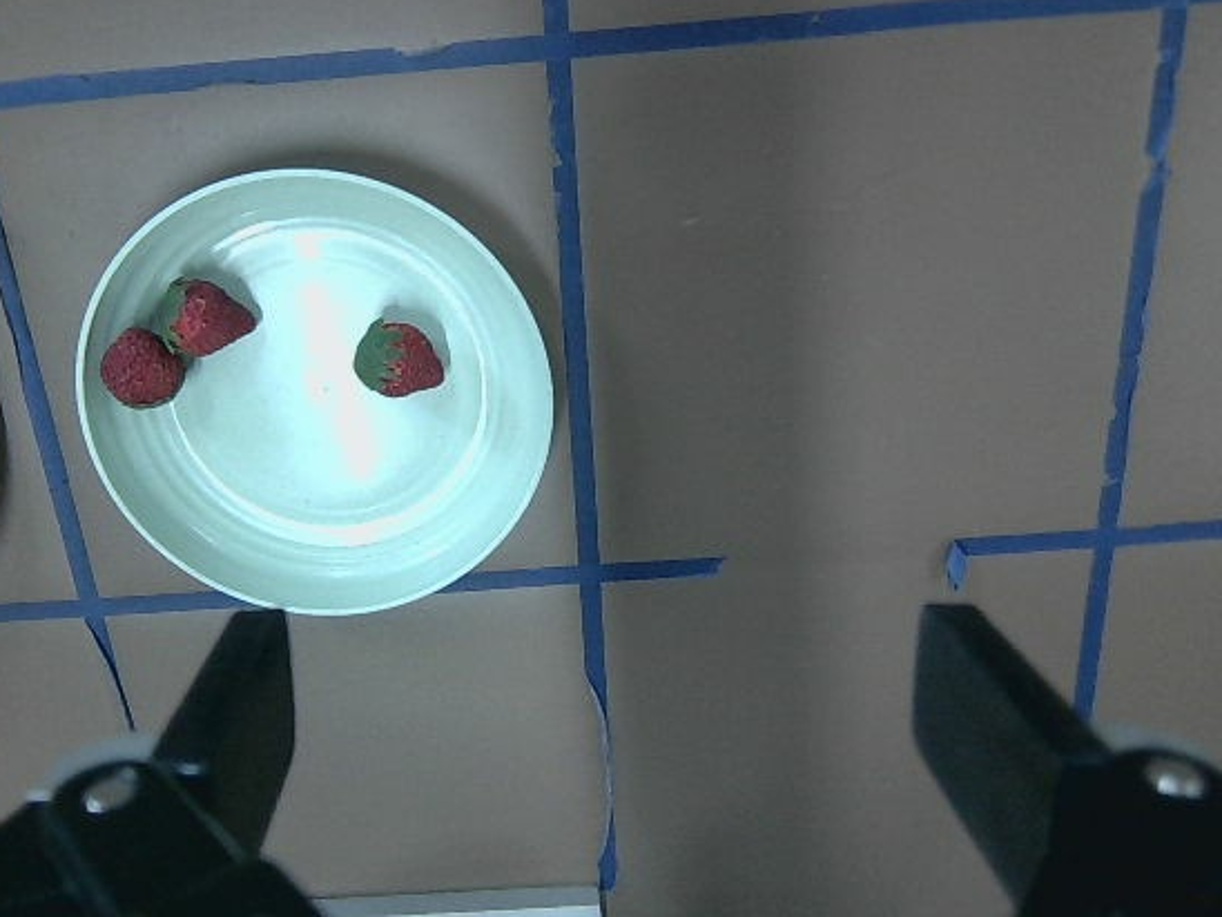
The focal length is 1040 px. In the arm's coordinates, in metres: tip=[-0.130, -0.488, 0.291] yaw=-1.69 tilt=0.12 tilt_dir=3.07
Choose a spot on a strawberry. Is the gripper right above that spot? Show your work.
Strawberry: at (398, 360)
Going straight down, the gripper lands at: (563, 246)
Gap right in the image ≈ -0.067 m
Gap up in the image ≈ -0.038 m
Image right, in the arm's axes = (cos(yaw), sin(yaw)) = (cos(-1.69), sin(-1.69)) = (-0.119, -0.993)
Image up, in the arm's axes = (-sin(yaw), cos(yaw)) = (0.993, -0.119)
Move = gap right · image right + gap up · image up = -0.067 · (-0.119, -0.993) + (-0.038) · (0.993, -0.119) = (-0.030, 0.071) m
Target = tip + move = (-0.130, -0.488) + (-0.030, 0.071) = (-0.160, -0.417) m
Length of the move = √((-0.030)² + 0.071²) = 0.077 m
Lined up (within 0.02 m)? 0.077 ≥ 0.02, so no
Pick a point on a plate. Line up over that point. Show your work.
Plate: at (293, 487)
Going straight down, the gripper lands at: (563, 246)
Gap right in the image ≈ -0.121 m
Gap up in the image ≈ -0.105 m
Image right, in the arm's axes = (cos(yaw), sin(yaw)) = (cos(-1.69), sin(-1.69)) = (-0.119, -0.993)
Image up, in the arm's axes = (-sin(yaw), cos(yaw)) = (0.993, -0.119)
Move = gap right · image right + gap up · image up = -0.121 · (-0.119, -0.993) + (-0.105) · (0.993, -0.119) = (-0.090, 0.133) m
Target = tip + move = (-0.130, -0.488) + (-0.090, 0.133) = (-0.220, -0.355) m
Length of the move = √((-0.090)² + 0.133²) = 0.161 m
Lined up before moving (within 0.02 m)? 0.161 ≥ 0.02, so no
